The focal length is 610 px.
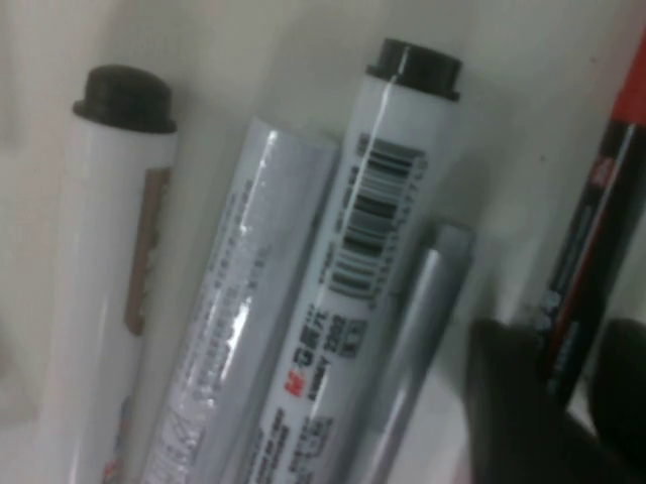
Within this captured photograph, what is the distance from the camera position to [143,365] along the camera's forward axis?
129 mm

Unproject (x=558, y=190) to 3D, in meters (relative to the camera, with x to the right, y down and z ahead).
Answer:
(0.046, -0.011, 0.116)

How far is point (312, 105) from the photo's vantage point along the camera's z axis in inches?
4.42

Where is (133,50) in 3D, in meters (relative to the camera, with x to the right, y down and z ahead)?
(-0.032, -0.036, 0.110)

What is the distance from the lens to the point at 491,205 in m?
0.117

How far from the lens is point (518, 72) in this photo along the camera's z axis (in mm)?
110

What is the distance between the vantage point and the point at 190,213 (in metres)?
0.119

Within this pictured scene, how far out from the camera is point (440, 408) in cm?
13.1

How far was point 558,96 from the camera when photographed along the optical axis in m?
0.111

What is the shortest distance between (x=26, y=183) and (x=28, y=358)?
0.038 meters

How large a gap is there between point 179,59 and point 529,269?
0.255 ft

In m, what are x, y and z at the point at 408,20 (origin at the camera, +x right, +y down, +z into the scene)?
(0.016, -0.040, 0.108)

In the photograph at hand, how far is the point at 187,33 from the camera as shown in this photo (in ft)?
0.358

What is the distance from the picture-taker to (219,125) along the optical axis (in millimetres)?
114

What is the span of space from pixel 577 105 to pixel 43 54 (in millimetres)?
97

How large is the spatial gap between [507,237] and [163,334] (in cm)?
7.2

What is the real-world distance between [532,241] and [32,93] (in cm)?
9.8
